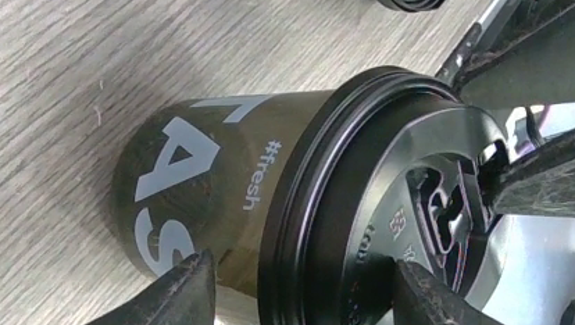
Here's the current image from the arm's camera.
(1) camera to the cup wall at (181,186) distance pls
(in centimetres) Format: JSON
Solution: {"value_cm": 16.8}
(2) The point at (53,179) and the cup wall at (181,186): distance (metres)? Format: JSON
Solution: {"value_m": 0.045}
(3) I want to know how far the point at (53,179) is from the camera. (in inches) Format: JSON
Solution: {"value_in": 7.3}
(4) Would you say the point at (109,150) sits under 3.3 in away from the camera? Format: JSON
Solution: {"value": false}
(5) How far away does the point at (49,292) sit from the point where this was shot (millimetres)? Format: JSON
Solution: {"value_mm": 188}
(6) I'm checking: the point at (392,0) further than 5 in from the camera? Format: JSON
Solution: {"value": true}
